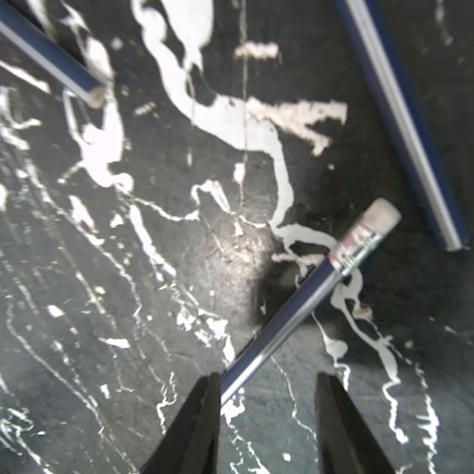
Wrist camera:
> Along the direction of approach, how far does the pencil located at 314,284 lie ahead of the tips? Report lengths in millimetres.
Approximately 12 millimetres
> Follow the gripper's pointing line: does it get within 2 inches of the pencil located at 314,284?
Yep
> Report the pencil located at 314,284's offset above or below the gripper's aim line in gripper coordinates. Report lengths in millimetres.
Up by 27 millimetres
